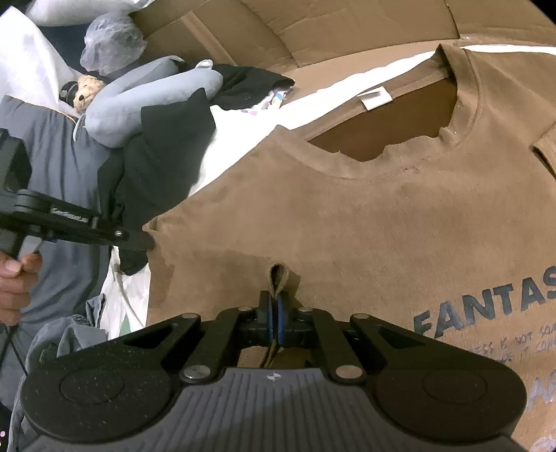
[INFO] distance camera to the teddy bear located at column 87, row 92: 377 millimetres
[INFO] distance camera to the pale blue pillow located at column 138, row 104: 294 millimetres
[INFO] distance camera to the point at column 394, row 303: 118 millimetres
